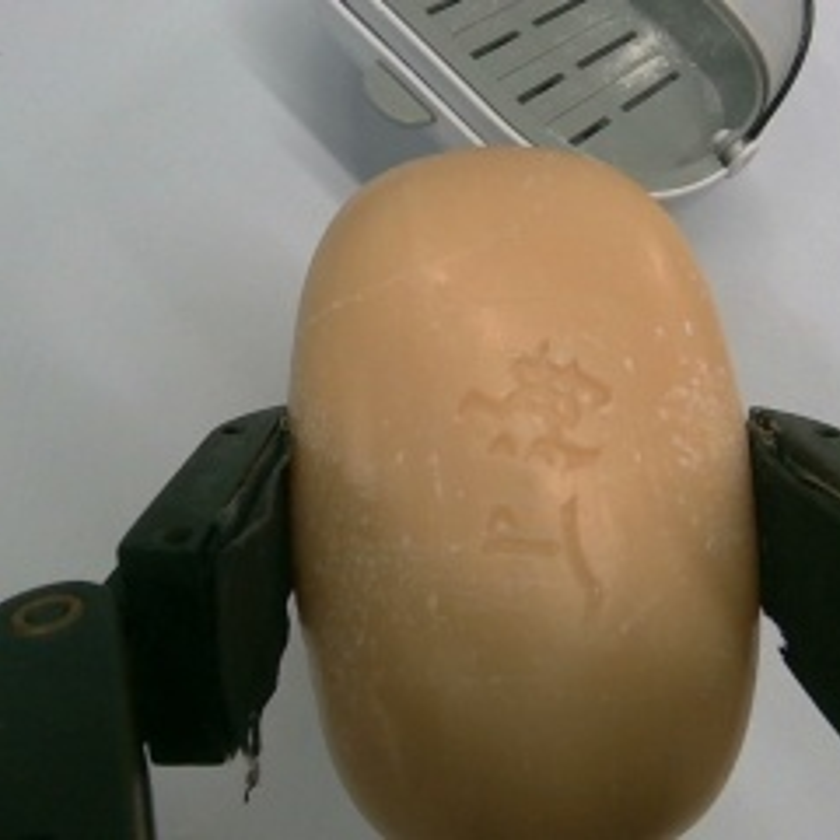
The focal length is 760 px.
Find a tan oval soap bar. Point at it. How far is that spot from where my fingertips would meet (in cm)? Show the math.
Where the fingertips would meet: at (517, 463), depth ≈ 11.2 cm
Tan oval soap bar: at (526, 561), depth ≈ 7.5 cm
Forward = object depth - fingertip depth = 7.5 - 11.2 = -3.7 cm
Right of the fingertips ≈ -0.2 cm
Down from the fingertips ≈ 0.7 cm
Straight-line distance = √(forward² + right² + down²) = √((-3.7)² + (-0.2)² + 0.7²) = 3.8 cm
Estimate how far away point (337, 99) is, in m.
0.22
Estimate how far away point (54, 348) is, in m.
0.20
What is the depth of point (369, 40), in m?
0.17
